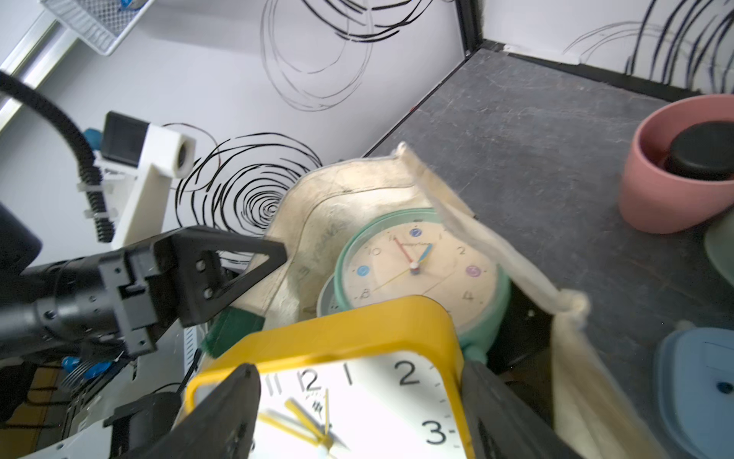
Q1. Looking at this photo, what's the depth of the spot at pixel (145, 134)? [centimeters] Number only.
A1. 17.4

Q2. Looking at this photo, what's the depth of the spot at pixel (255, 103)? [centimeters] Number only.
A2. 44.3

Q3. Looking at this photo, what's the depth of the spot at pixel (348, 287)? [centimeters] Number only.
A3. 19.4

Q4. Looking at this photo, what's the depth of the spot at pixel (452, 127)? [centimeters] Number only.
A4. 44.7

